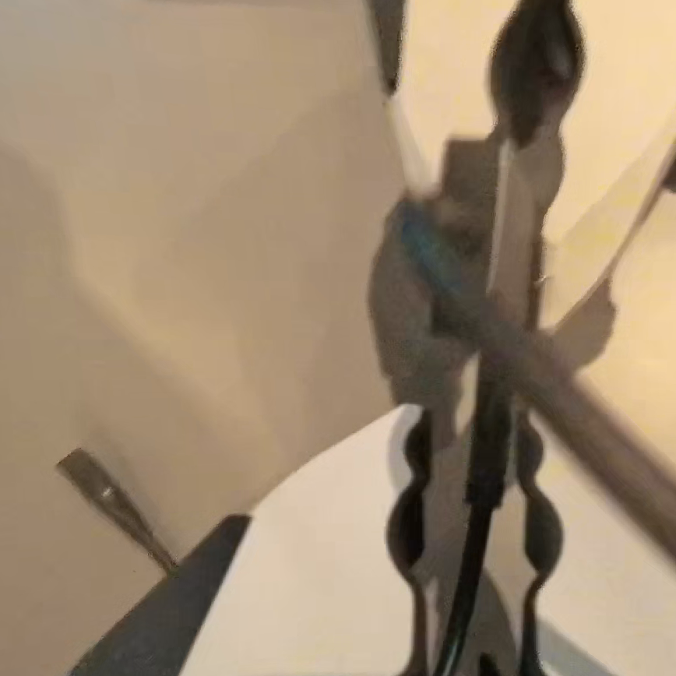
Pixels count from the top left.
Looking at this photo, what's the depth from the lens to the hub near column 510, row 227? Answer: 0.109 m, roughly.
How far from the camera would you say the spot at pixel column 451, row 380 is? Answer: The spot at pixel column 451, row 380 sits about 0.250 m away.
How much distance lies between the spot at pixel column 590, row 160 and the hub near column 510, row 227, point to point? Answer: Roughly 0.040 m in a straight line.
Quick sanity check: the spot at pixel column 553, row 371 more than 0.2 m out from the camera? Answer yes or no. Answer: No
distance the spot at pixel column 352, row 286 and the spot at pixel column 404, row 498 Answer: I get 0.187 m.
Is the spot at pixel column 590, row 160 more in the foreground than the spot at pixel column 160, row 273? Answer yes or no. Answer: Yes
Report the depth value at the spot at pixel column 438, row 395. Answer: Estimated at 0.250 m.
